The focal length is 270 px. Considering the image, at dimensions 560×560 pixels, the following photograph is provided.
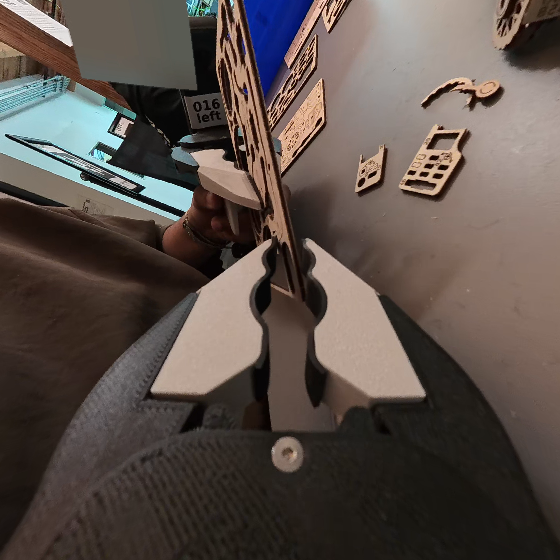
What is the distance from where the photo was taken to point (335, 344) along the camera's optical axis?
77mm

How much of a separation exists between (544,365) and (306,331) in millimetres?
125

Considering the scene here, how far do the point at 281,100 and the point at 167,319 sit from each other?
1.498 ft

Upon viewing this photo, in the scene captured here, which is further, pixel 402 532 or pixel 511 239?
pixel 511 239

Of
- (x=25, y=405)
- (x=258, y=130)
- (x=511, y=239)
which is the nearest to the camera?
(x=511, y=239)

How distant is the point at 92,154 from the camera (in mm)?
4158

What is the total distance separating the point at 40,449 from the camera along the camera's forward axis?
0.609 ft

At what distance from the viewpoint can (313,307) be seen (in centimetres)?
10.9

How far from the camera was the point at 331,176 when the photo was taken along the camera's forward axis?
0.226 meters

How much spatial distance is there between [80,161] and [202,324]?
103.7 centimetres

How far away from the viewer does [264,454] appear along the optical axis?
5.2cm

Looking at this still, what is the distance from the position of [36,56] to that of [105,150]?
10.767 ft

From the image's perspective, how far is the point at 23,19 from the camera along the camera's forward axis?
52.46 inches

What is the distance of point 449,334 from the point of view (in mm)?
109

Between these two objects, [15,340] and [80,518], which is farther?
[15,340]

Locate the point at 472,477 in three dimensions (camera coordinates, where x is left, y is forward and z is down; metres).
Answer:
(-0.036, 0.051, 0.036)

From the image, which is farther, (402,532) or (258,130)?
(258,130)

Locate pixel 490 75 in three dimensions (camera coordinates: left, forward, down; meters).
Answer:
(-0.102, 0.124, -0.099)

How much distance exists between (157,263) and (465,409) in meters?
0.356

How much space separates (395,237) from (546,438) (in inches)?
3.84

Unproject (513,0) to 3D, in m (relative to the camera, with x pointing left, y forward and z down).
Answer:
(-0.095, 0.102, -0.114)

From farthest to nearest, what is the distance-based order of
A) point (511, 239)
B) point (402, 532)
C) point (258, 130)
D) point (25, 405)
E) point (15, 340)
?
point (15, 340), point (25, 405), point (258, 130), point (511, 239), point (402, 532)

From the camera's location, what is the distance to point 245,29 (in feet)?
0.397
